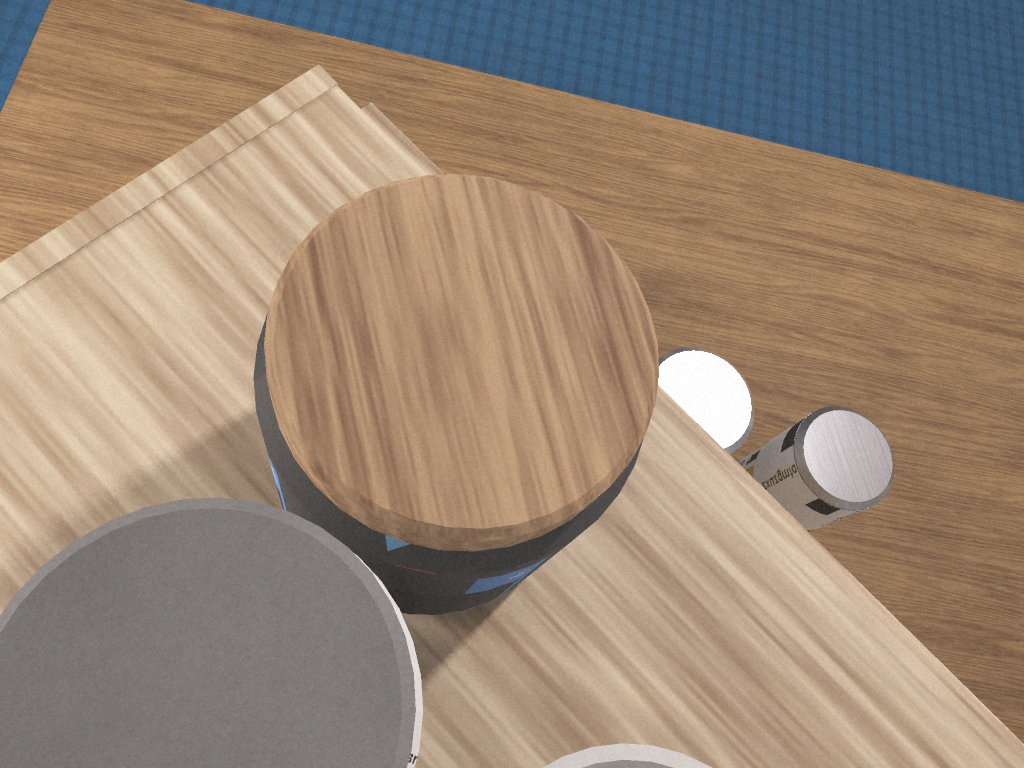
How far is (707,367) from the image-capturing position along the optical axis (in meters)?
0.562

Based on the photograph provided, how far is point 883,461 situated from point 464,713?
0.383m

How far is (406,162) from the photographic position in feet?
1.025

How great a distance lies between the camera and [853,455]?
54.5cm

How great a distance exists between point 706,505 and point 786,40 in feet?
5.552

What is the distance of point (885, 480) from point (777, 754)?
320 mm

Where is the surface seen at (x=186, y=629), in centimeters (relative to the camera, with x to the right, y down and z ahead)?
(-4.3, 3.2, 11.8)

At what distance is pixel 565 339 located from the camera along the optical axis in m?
0.187

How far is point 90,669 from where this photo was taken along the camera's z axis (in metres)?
0.115

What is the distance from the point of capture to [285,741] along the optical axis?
116mm

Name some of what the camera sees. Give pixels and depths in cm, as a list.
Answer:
- can (825, 466): 53.9 cm

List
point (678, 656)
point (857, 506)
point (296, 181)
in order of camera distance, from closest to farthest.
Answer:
1. point (678, 656)
2. point (296, 181)
3. point (857, 506)

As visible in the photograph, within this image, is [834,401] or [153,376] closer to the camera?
[153,376]

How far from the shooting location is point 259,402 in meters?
0.191

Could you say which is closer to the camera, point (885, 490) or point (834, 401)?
point (885, 490)

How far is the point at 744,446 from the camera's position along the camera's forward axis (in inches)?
26.37

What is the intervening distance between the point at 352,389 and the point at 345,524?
29 mm

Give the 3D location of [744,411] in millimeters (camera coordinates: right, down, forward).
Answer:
(144, 17, 556)
